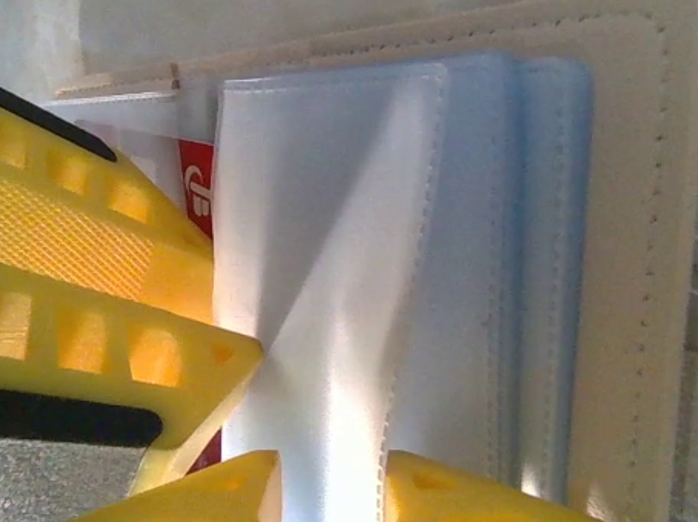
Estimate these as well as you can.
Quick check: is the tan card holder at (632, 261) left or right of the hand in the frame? right
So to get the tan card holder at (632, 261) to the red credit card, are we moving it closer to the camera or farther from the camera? farther
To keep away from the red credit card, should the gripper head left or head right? right
